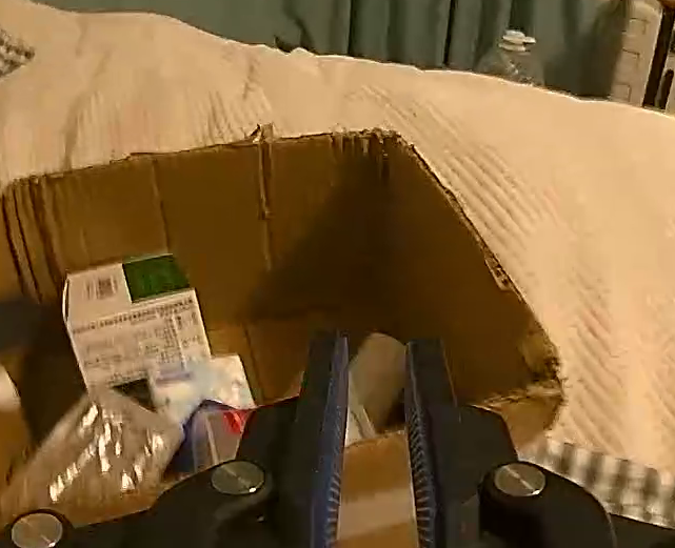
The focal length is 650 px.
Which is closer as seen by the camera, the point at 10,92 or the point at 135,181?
the point at 135,181

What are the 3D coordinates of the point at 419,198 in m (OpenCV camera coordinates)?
(0.046, -0.042, 0.362)

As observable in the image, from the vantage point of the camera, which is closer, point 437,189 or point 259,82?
point 437,189

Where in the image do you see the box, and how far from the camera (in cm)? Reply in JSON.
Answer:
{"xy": [459, 258], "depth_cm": 33.4}

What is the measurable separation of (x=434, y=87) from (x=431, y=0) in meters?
1.920

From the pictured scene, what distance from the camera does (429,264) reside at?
0.365m

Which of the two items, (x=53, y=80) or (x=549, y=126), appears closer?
(x=549, y=126)

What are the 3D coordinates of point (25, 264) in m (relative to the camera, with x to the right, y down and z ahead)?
(-0.182, -0.001, 0.349)

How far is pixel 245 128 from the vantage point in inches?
24.24

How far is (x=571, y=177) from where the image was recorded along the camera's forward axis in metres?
0.528

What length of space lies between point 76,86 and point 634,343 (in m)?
0.650

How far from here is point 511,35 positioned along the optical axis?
5.941 ft

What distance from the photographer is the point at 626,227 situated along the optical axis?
0.492 metres

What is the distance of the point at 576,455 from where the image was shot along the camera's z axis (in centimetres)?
36.6

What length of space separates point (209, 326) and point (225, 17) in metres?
1.669

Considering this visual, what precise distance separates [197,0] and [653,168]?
1507mm

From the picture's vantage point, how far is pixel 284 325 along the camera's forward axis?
0.423 m

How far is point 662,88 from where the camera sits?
5.419ft
